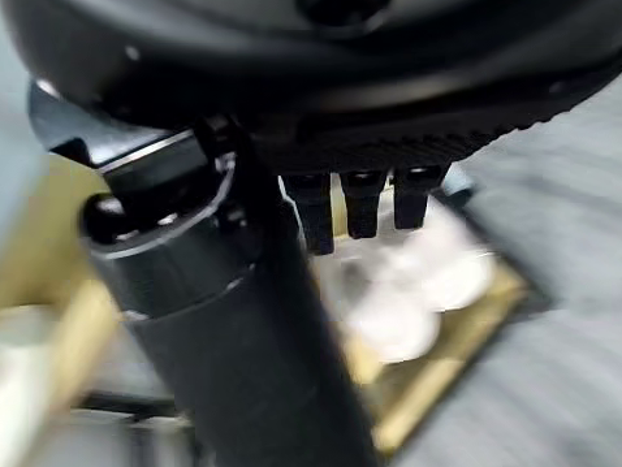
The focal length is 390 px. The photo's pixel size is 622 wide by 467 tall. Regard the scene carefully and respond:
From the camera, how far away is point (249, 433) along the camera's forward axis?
0.259ft

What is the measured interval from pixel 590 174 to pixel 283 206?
0.85 meters

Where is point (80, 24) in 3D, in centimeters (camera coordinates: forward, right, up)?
(4.9, -2.7, 2.4)

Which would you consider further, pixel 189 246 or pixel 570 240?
pixel 570 240

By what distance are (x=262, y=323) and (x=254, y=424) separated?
2.4 centimetres

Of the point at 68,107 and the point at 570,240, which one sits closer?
the point at 68,107

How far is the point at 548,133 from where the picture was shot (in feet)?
2.74

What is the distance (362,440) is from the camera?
0.348 ft

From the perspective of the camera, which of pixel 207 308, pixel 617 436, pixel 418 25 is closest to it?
pixel 418 25

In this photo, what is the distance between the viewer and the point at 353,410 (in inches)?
3.82

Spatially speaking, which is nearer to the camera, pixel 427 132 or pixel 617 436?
pixel 427 132

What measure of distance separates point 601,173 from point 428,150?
83.8cm

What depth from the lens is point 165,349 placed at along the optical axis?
0.232 feet

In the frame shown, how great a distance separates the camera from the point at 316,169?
0.08 metres

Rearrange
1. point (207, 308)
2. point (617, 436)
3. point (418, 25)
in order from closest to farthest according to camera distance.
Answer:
point (418, 25), point (207, 308), point (617, 436)

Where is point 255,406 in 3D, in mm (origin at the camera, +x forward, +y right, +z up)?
(75, -11, -35)

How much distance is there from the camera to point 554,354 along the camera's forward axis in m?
0.66

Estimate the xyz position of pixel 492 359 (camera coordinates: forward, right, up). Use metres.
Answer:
(0.725, 0.349, -0.243)

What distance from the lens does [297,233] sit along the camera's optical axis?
85 mm

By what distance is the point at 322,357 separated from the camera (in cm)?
8.1

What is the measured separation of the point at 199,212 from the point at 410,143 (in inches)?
1.43

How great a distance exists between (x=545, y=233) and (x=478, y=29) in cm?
83.3

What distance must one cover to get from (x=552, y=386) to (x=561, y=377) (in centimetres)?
2.2
